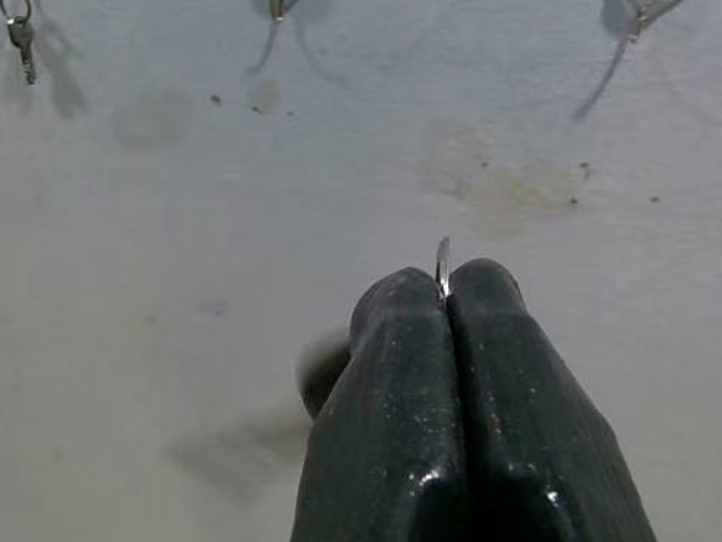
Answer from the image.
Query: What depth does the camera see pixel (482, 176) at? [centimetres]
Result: About 42.0 cm.
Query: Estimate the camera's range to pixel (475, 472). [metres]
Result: About 0.060 m.
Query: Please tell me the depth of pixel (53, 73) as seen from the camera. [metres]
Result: About 0.499 m.
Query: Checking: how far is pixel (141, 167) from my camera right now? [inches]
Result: About 20.0 in.
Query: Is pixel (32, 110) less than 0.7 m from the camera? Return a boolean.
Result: True
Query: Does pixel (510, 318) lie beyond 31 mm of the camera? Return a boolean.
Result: True
